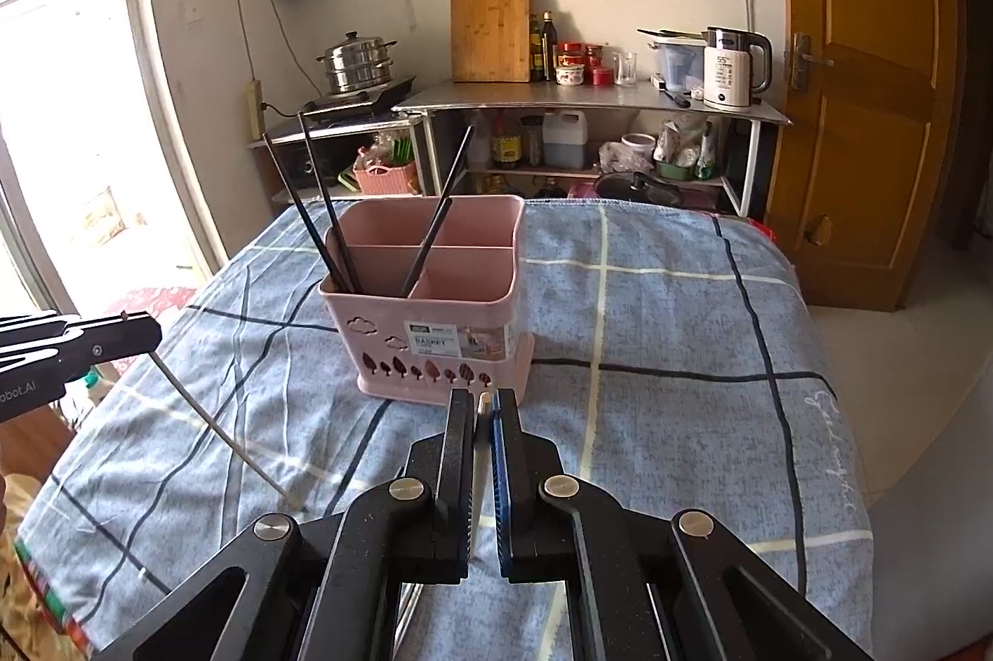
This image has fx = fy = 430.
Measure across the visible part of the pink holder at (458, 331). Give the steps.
Physical size ≈ 17.0 cm
Opposite edges: (422, 198), (431, 403)
Apparent size = sqrt((431 - 422)^2 + (403 - 198)^2) = 205 px
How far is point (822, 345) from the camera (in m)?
0.331
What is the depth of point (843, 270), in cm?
119.9
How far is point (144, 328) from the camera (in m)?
0.164
